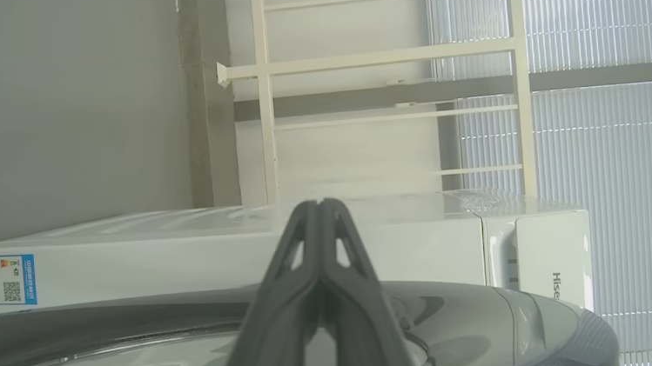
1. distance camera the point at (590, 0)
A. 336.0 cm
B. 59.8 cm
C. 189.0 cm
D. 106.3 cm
D. 106.3 cm
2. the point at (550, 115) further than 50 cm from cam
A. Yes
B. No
A. Yes
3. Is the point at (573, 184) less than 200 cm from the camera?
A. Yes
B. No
A. Yes
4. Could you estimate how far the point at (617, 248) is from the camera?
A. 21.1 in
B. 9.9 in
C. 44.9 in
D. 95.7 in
C. 44.9 in
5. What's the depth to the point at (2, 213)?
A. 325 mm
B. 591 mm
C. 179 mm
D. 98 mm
B. 591 mm
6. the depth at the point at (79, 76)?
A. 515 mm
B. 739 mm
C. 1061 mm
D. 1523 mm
B. 739 mm
